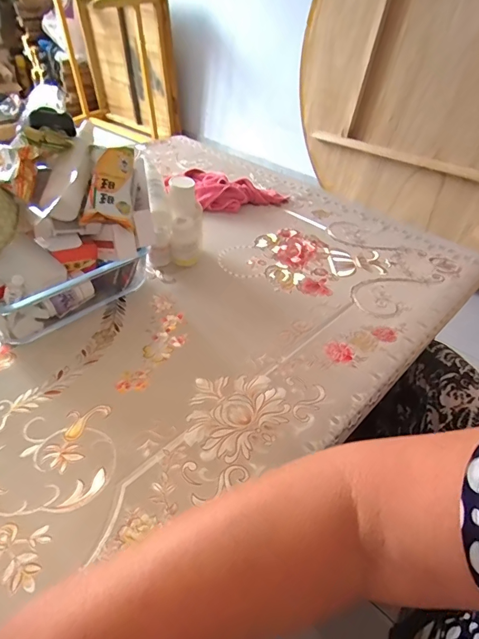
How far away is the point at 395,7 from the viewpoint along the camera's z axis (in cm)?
128.7

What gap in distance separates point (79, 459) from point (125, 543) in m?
0.087

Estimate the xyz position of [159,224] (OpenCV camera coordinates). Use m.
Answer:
(-0.110, -0.129, 0.547)

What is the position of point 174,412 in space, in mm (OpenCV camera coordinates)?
(-64, 92, 397)

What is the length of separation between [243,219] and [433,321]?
1.166 ft

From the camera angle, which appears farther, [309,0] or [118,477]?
[309,0]

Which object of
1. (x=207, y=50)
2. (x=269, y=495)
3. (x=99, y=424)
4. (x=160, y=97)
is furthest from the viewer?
(x=160, y=97)

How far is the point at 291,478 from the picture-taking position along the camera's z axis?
24.6 cm

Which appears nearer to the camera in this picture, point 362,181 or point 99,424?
point 99,424

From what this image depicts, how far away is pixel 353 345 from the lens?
482mm

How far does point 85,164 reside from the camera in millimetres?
444

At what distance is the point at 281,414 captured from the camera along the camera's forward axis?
0.400m

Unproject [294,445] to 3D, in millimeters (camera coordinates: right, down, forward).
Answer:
(51, 118, 375)

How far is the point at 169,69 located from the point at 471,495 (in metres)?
2.427

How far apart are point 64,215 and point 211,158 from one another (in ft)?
1.836

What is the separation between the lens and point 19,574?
0.933ft

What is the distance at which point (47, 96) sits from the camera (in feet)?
7.788

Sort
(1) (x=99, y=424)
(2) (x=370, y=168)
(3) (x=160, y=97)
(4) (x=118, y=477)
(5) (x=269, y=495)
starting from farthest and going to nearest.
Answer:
(3) (x=160, y=97)
(2) (x=370, y=168)
(1) (x=99, y=424)
(4) (x=118, y=477)
(5) (x=269, y=495)

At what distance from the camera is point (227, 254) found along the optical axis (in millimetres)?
613

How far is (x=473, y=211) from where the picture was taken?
1.325 metres

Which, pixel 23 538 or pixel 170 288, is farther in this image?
pixel 170 288

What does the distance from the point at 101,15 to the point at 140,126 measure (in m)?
0.563

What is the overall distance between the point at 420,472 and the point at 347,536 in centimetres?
5.7
